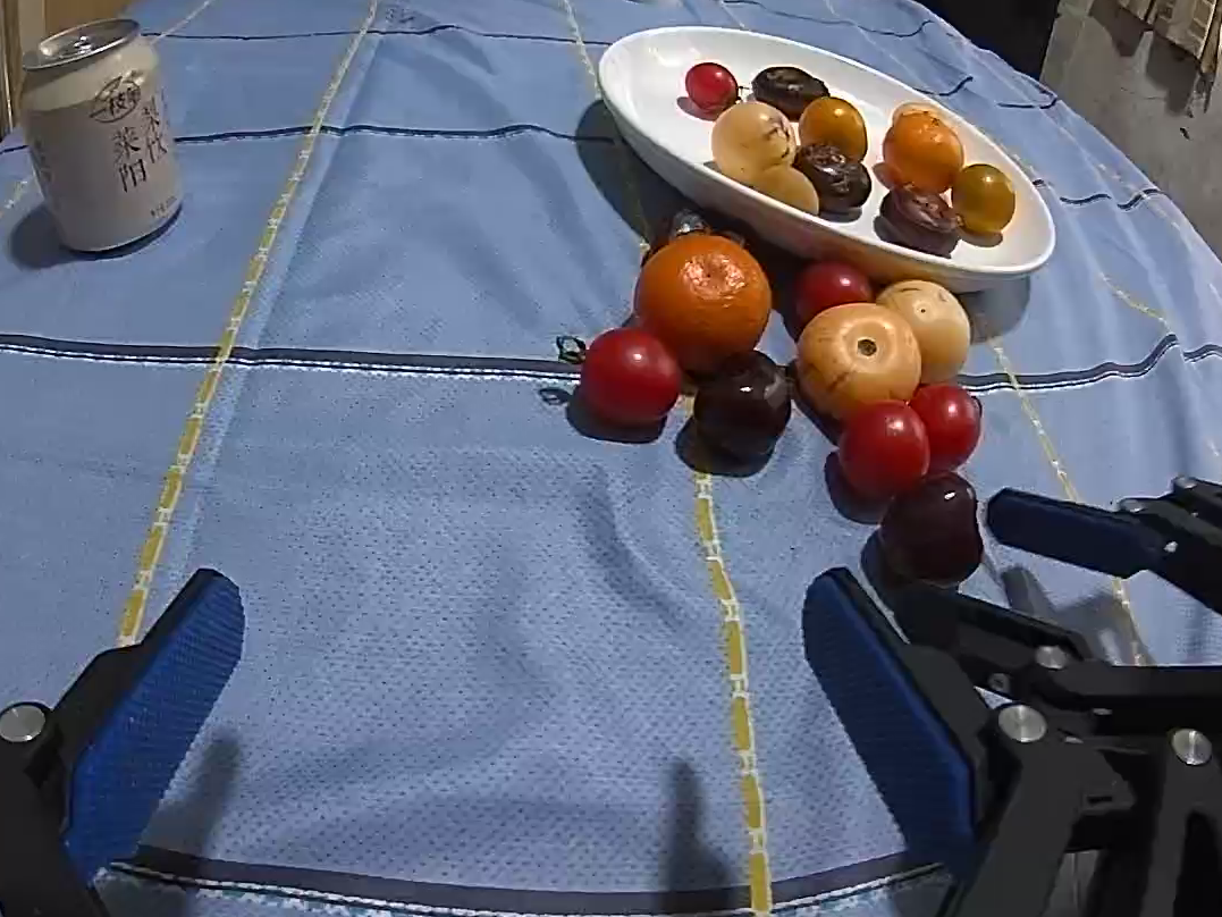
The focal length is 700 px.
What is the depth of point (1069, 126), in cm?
46.6
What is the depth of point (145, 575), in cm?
16.6
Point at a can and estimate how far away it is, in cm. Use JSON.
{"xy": [99, 131], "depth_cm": 22.1}
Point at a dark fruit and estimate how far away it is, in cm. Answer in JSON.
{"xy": [930, 540], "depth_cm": 16.3}
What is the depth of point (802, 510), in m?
0.196
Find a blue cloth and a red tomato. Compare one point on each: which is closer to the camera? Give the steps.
Blue cloth: pixel (508, 817), depth ≈ 13.2 cm
Red tomato: pixel (629, 371), depth ≈ 20.0 cm
Comparison: 13.2 < 20.0
Closer to the camera: blue cloth
